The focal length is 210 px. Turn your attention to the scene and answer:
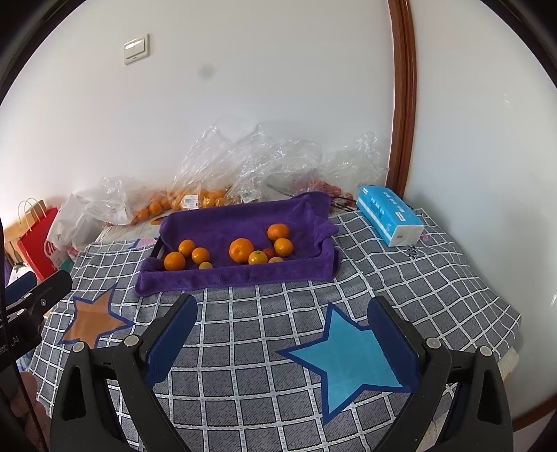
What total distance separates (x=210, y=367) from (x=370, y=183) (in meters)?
0.611

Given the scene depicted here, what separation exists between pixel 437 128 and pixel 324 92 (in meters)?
0.339

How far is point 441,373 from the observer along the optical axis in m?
0.046

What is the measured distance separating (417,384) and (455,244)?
53.0 cm

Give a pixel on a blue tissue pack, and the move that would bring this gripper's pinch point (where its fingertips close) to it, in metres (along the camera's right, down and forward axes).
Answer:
(390,214), offset (0.207, -0.080, 0.248)

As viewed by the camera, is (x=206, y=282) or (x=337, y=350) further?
(x=206, y=282)

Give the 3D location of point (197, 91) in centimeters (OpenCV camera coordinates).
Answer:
(-23.4, -39.7, 45.3)

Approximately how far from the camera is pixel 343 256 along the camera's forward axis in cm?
36.9

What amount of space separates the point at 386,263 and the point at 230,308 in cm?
26.9

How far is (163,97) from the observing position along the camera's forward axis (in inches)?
17.30

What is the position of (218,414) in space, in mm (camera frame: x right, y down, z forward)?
(-72, 199, 170)

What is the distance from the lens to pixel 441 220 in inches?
19.09

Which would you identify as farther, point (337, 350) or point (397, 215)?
point (397, 215)

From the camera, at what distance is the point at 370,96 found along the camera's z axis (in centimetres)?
51.2

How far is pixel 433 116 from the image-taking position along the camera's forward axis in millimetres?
424

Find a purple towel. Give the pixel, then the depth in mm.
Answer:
(244, 216), 483 mm

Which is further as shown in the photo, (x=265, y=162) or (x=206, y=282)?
(x=265, y=162)

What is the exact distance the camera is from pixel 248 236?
43.0 centimetres

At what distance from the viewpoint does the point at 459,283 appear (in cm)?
28.8
